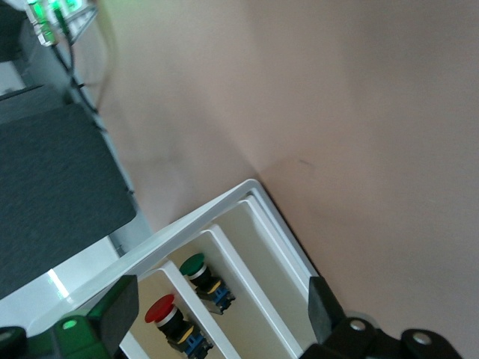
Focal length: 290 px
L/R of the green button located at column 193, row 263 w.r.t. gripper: left
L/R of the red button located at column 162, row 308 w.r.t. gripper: left
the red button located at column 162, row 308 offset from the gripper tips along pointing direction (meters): 0.142
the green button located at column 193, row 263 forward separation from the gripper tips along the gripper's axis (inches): 8.0
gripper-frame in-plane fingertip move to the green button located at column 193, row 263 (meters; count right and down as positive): [-0.052, 0.059]
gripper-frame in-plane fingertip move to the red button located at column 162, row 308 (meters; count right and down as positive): [-0.077, 0.087]
